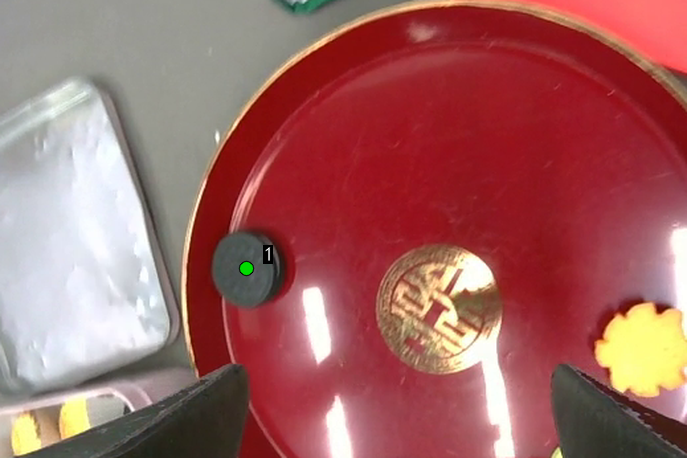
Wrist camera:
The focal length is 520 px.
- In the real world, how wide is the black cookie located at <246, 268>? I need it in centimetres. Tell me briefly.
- The black cookie located at <246, 268> has a width of 4.5 cm.
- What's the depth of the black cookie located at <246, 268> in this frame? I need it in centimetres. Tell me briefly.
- The black cookie located at <246, 268> appears at a camera distance of 30.2 cm.
